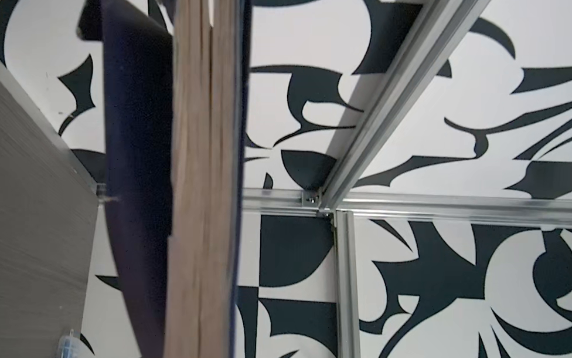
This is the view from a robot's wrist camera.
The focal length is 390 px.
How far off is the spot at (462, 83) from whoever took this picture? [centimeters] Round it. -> 49cm
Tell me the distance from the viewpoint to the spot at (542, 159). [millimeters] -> 654mm
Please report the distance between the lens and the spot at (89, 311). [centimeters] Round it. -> 63cm
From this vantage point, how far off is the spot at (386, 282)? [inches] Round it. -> 29in
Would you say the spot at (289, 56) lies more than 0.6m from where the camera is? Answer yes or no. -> no
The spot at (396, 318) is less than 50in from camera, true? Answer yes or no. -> yes
